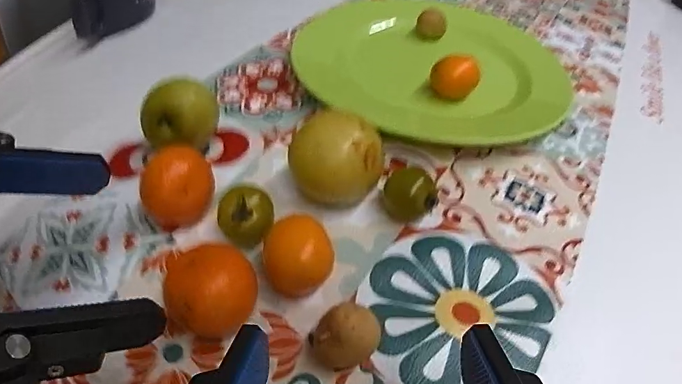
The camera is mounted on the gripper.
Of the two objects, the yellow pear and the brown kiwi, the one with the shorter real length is the brown kiwi.
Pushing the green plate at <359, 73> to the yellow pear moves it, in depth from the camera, closer
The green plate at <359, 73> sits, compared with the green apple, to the right in the photo.
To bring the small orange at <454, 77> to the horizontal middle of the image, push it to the left.
